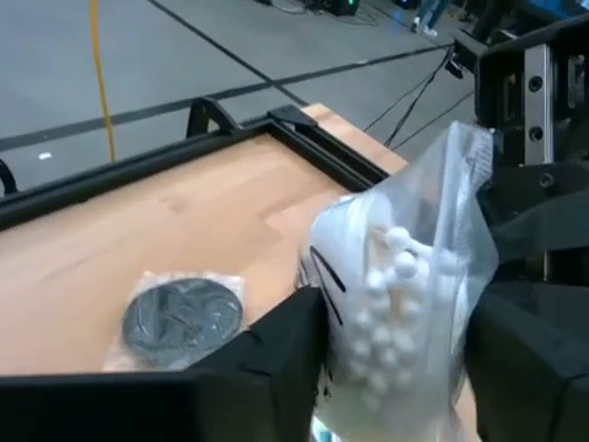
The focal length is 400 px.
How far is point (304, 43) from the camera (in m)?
3.49
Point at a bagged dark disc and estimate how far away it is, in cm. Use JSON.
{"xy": [184, 314], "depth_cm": 33.2}
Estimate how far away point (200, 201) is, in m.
0.45
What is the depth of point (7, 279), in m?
0.31
